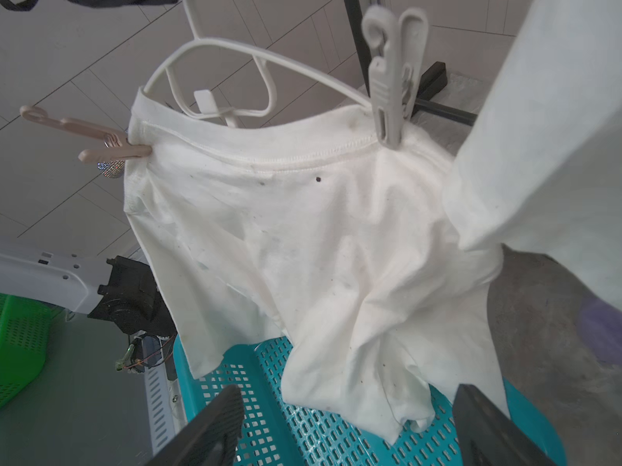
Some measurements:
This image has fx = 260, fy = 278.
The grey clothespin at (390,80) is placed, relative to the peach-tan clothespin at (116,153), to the right in this shot.
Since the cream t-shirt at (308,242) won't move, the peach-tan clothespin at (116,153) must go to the right in the image to meet it.
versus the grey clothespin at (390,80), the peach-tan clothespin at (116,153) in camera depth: farther
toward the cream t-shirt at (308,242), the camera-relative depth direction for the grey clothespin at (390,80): farther
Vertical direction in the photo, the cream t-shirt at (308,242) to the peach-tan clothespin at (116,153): up.
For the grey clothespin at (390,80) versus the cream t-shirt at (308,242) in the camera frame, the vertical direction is up.
